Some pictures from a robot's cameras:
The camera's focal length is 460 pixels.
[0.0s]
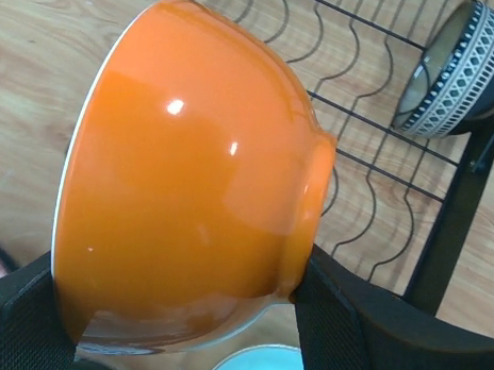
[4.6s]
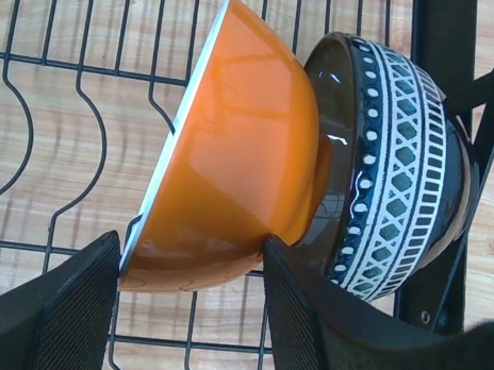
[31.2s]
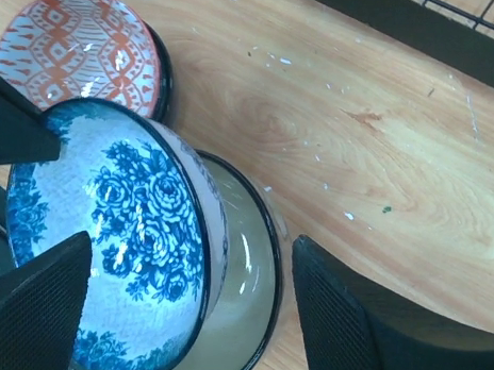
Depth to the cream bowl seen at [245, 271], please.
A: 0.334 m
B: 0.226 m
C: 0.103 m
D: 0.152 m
B
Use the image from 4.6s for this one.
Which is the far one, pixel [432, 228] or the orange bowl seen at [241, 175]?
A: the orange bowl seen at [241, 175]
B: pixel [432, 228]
B
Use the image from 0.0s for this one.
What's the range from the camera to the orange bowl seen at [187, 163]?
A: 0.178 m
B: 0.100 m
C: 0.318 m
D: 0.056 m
B
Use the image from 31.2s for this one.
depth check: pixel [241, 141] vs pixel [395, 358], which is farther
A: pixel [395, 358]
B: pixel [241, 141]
B
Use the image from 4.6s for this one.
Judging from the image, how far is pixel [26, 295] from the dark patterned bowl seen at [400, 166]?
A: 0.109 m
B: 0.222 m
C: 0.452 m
A
